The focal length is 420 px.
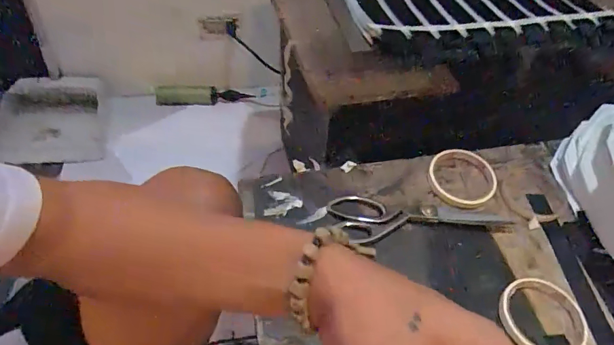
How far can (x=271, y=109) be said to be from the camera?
1.22 m

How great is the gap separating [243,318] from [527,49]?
26.06 inches

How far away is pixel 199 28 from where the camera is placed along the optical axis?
1112 millimetres

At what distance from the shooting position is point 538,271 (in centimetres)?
49.5

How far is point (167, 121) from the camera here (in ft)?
4.03

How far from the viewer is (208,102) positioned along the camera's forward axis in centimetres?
122.7

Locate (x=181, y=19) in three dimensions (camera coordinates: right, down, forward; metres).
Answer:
(-0.326, -0.398, 1.082)

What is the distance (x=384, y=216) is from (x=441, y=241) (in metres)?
0.07

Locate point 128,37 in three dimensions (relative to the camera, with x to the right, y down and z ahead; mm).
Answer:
(-488, -367, 1134)

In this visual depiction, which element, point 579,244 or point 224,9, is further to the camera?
point 224,9

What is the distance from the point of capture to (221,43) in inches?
44.56

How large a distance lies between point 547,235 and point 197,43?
98.1 cm

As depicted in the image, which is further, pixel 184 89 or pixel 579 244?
pixel 184 89

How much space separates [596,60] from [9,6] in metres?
1.16

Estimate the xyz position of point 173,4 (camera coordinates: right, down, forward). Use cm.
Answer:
(-33.0, -41.5, 102.8)

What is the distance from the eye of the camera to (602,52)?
0.56 meters

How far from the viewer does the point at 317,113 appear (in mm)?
792

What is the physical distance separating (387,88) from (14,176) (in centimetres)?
48.5

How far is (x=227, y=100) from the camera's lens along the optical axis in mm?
1242

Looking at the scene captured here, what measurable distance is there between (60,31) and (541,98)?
1.12m

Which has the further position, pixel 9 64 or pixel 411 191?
pixel 9 64

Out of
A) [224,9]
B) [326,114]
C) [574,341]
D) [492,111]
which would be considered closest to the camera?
[574,341]

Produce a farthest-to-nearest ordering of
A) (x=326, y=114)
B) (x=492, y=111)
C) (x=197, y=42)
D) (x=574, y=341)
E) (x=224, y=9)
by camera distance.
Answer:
(x=197, y=42) > (x=224, y=9) > (x=326, y=114) > (x=492, y=111) > (x=574, y=341)
